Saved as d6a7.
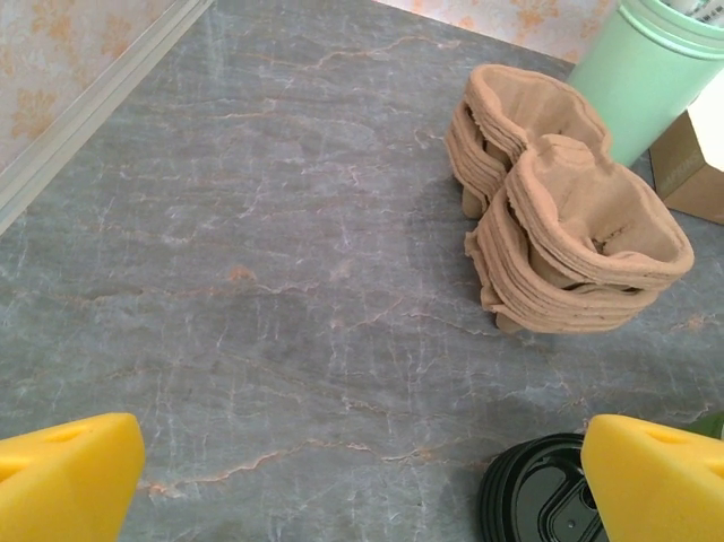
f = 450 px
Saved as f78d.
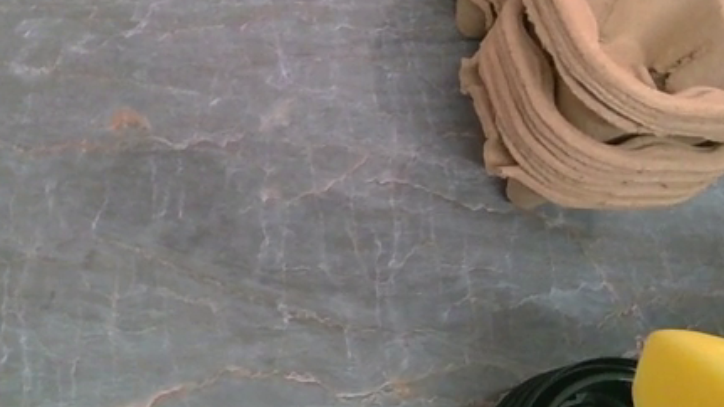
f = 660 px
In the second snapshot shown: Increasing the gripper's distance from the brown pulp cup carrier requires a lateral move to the left.
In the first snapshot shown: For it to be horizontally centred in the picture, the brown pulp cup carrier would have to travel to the left.
